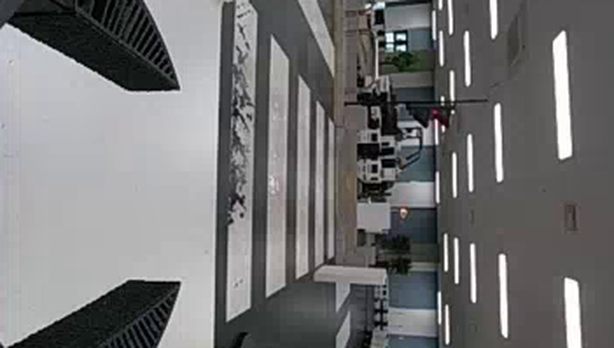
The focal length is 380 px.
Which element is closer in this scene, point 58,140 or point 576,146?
point 58,140

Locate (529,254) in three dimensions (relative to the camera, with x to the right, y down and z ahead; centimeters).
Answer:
(279.1, 101.3, 467.0)

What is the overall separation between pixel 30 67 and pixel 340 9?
22.997 feet

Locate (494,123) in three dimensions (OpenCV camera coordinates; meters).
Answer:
(3.090, -0.836, 6.216)

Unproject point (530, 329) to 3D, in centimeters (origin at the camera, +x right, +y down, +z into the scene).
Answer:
(276.0, 192.2, 454.8)

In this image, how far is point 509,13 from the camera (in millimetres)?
5482

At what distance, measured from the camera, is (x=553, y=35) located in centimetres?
398.2

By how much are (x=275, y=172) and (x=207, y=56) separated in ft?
9.014

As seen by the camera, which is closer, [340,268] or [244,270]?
[244,270]

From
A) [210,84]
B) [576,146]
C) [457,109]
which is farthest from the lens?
[457,109]

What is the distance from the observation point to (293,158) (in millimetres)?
3969

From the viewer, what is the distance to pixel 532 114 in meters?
4.568

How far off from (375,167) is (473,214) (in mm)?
2459

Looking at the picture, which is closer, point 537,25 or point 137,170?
point 137,170

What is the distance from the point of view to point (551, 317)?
3969 millimetres

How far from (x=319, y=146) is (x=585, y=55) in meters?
3.077

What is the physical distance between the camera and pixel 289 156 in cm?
387.2

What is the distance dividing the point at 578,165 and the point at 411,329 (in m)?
10.777

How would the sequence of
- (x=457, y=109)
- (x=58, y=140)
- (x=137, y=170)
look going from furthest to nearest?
1. (x=457, y=109)
2. (x=137, y=170)
3. (x=58, y=140)

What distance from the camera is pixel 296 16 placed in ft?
13.915

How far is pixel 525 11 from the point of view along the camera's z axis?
15.867 ft

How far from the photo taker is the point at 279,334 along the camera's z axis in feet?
11.194

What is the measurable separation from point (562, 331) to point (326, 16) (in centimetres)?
525.0
